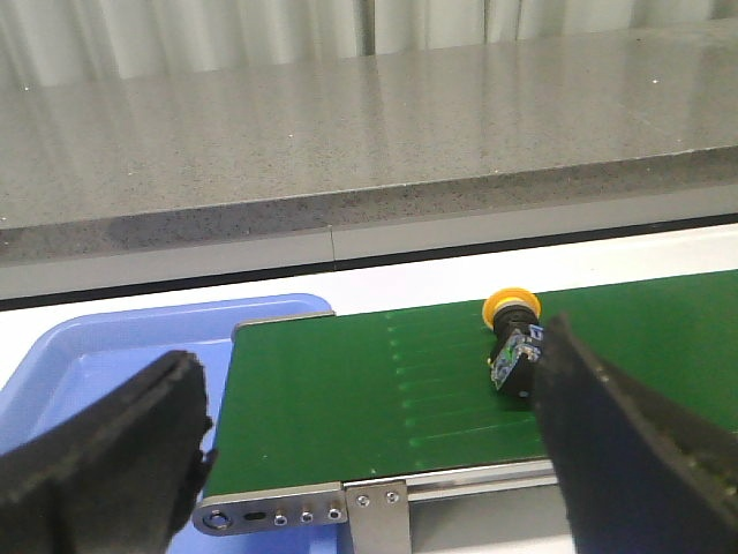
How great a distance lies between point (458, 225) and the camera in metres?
0.61

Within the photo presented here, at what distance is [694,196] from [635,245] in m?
0.08

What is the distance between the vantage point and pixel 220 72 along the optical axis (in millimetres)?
1104

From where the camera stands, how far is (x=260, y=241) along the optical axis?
604mm

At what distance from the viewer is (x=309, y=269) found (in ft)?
2.07

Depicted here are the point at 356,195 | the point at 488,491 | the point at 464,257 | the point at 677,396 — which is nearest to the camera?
the point at 488,491

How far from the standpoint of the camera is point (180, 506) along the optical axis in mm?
106

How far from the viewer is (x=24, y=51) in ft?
3.46

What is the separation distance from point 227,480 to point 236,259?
0.33m

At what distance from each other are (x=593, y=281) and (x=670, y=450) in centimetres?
52.5

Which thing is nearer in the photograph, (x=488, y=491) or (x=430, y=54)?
(x=488, y=491)

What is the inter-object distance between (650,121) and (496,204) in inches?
9.75

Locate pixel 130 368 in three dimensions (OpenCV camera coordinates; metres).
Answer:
(-0.214, 0.105, 0.511)

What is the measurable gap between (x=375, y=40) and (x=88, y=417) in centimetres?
108.7

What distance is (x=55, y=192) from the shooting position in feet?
2.09

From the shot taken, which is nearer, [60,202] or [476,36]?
[60,202]

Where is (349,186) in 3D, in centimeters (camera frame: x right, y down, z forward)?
(-2.1, -6.7, 58.7)

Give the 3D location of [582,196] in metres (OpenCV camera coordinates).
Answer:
(0.226, -0.058, 0.604)

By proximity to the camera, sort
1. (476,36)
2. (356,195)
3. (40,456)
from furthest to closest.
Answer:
(476,36), (356,195), (40,456)

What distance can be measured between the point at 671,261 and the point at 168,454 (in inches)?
23.47

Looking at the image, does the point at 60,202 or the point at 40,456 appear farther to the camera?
the point at 60,202

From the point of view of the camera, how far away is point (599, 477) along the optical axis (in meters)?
0.09

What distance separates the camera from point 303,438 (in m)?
0.34
